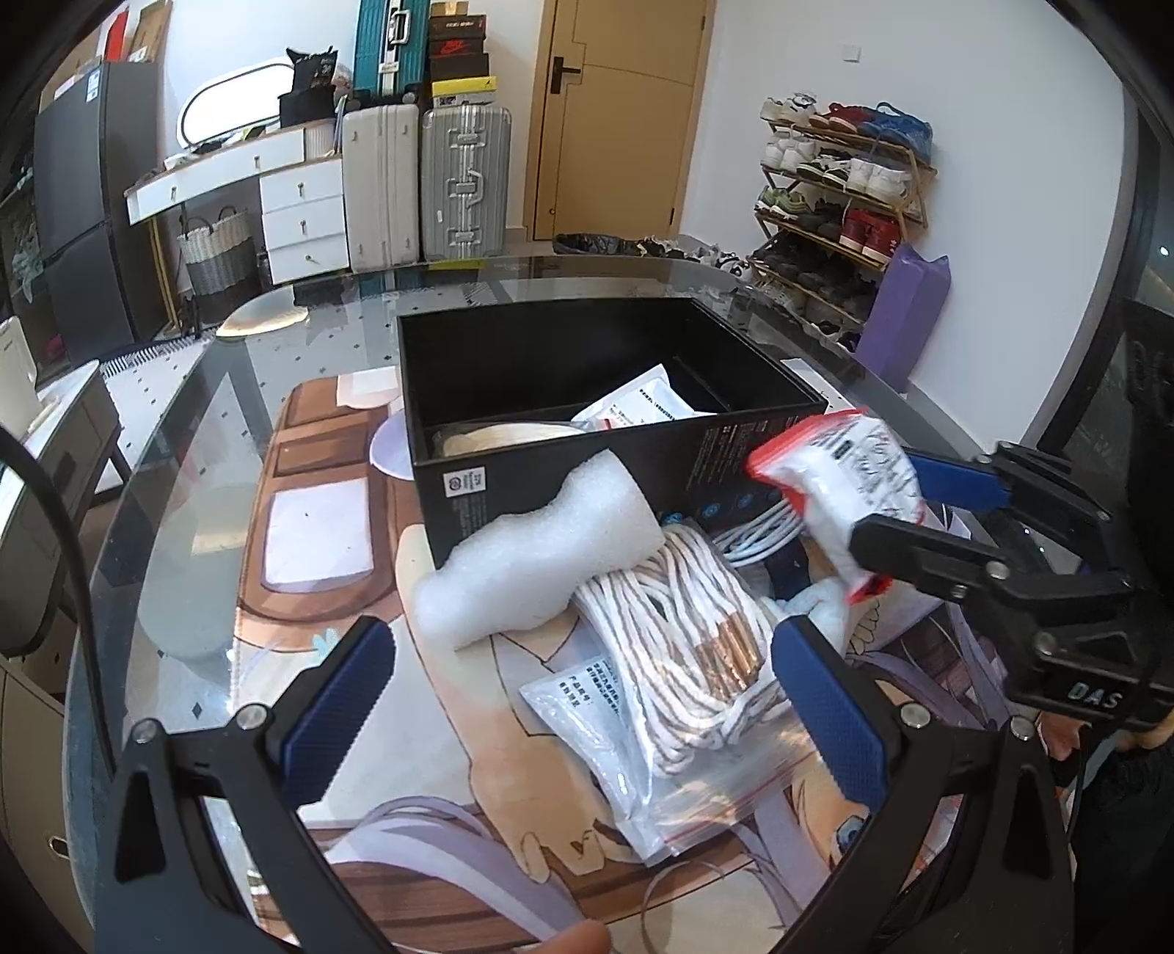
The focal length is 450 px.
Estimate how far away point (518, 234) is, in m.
2.100
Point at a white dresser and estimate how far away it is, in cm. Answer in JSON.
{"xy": [303, 220], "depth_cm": 127.4}
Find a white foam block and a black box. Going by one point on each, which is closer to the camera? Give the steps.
White foam block: pixel (515, 574), depth ~ 14.7 cm
Black box: pixel (523, 359), depth ~ 24.2 cm
Comparison: 14.7 < 24.2
Answer: white foam block
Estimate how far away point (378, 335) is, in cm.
35.1
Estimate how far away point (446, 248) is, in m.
1.595
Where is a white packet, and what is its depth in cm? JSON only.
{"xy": [841, 468], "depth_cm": 13.3}
